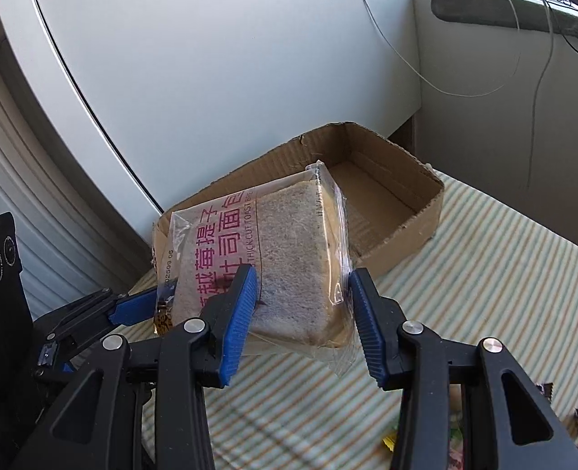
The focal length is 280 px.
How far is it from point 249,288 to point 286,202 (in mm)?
45

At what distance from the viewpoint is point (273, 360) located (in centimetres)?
22.4

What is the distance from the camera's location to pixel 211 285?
0.442 feet

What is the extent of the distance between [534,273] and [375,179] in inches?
8.31

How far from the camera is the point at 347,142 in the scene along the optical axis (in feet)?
1.067

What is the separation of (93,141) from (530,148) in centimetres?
73.8

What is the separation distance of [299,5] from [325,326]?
15.04 inches

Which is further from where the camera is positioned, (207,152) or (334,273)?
(207,152)

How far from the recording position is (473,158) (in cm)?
55.3

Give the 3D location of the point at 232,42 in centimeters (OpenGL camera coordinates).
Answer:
(-6.8, 21.9, -26.2)

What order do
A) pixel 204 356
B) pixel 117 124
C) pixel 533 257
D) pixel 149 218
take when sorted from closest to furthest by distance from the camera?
pixel 204 356 → pixel 533 257 → pixel 117 124 → pixel 149 218

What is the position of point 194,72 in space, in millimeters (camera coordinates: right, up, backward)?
(-107, 176, -257)

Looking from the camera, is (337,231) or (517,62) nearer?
(337,231)

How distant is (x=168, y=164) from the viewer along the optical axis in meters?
0.296

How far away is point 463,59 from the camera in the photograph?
0.404 m

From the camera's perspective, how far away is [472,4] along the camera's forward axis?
297mm

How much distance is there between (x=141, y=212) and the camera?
29.7 cm

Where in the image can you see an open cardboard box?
(411, 207)
